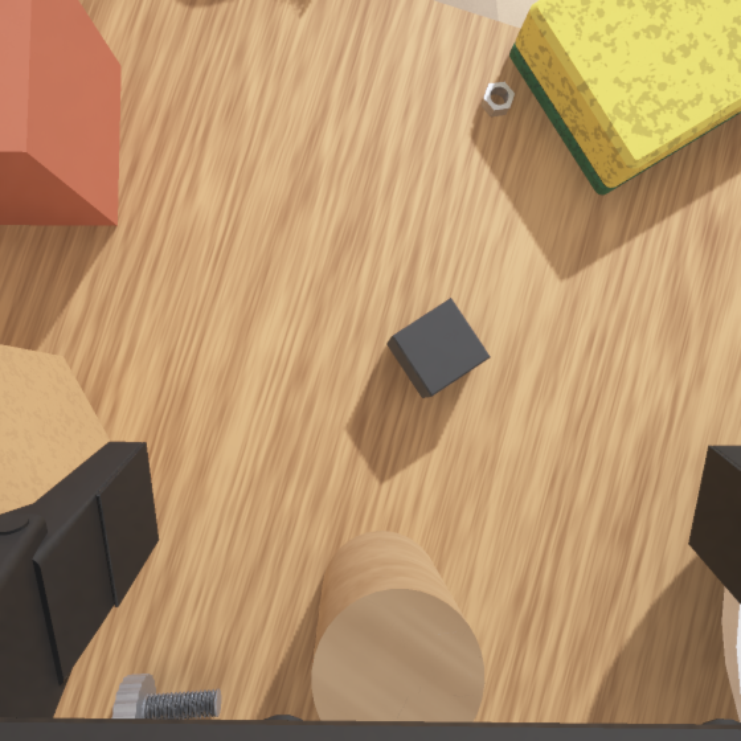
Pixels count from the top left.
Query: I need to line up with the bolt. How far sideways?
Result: Left by 7 centimetres
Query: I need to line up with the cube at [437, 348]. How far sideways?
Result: Right by 1 centimetre
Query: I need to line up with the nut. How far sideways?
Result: Right by 4 centimetres
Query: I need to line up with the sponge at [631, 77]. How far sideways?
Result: Right by 7 centimetres
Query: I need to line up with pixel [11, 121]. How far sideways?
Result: Left by 10 centimetres
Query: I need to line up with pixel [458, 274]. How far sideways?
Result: Right by 2 centimetres
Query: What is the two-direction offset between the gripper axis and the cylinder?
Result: Left by 1 centimetre; down by 4 centimetres
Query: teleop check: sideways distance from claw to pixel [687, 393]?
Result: Right by 10 centimetres
